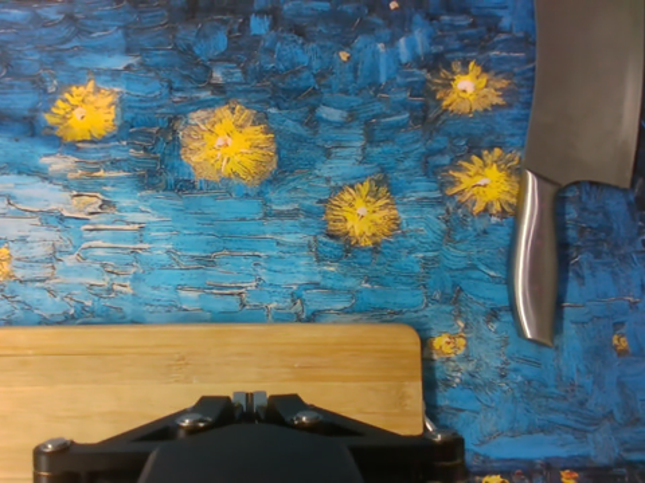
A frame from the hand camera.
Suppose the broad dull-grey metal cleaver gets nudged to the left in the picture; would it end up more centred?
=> yes
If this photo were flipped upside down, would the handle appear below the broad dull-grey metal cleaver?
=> no
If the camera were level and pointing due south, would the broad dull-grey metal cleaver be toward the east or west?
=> west
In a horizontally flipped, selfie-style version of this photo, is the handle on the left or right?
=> left
